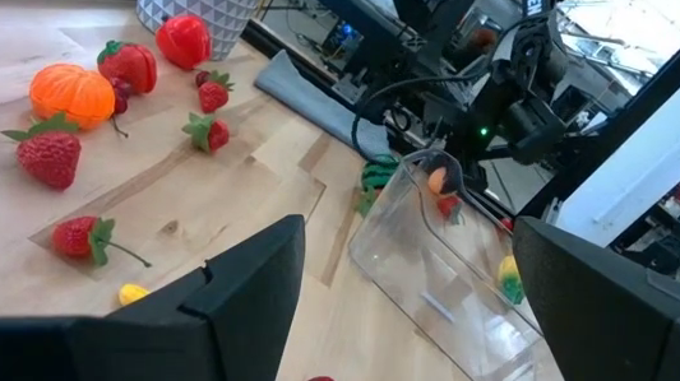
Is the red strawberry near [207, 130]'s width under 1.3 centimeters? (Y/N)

N

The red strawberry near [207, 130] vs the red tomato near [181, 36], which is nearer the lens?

red strawberry

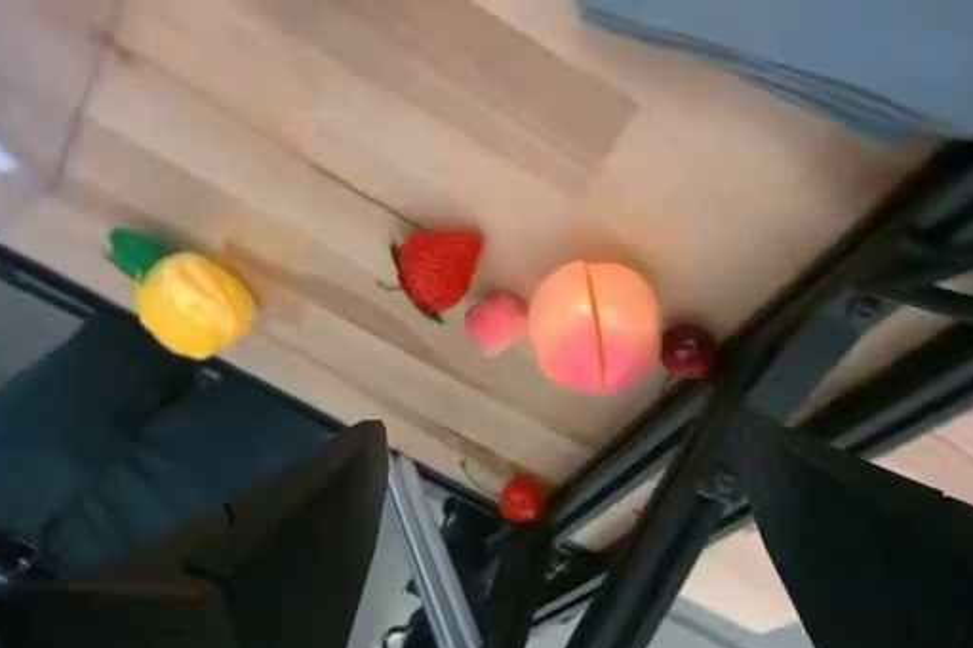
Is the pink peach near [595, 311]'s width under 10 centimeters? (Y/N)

Y

